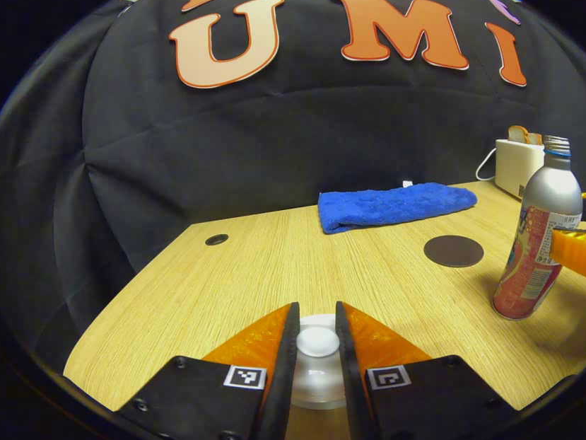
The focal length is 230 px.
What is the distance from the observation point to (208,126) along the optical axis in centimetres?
48.8

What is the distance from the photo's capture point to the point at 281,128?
49.2 cm

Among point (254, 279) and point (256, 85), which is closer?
point (254, 279)

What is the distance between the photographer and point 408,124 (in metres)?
0.462

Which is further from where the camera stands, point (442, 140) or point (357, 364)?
point (442, 140)

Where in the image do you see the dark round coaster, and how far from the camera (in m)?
(453, 250), 0.268 m

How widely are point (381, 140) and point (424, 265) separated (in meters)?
0.373

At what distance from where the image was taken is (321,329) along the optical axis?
121mm

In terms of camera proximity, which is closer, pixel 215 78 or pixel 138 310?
pixel 138 310

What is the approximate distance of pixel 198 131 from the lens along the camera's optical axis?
1.619 ft

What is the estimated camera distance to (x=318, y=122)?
480 millimetres

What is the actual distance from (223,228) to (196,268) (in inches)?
7.33

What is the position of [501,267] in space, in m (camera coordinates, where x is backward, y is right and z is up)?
(-0.196, 0.270, -0.075)

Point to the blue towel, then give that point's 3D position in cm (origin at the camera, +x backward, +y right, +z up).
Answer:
(393, 205), at (-42.0, 20.0, 3.2)

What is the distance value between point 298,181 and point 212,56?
1.477 ft

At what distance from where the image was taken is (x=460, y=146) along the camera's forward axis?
47.6cm

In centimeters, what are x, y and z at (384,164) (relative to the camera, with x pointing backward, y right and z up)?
(-52.0, 22.9, 15.9)

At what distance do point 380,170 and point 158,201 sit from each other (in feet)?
2.017

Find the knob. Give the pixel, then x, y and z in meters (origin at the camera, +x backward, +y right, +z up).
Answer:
(317, 342), at (-0.110, 0.012, -0.078)

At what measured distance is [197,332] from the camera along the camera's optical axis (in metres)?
0.218
